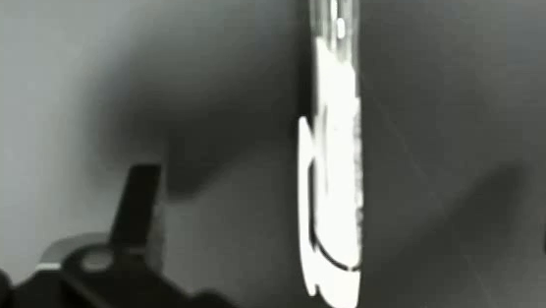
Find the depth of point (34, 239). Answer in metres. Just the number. 0.180
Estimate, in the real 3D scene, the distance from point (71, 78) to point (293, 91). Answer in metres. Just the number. 0.053
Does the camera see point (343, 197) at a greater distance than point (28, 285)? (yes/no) yes
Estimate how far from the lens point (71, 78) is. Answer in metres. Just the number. 0.168
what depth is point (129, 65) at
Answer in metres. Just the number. 0.168
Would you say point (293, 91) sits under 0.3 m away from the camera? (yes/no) yes
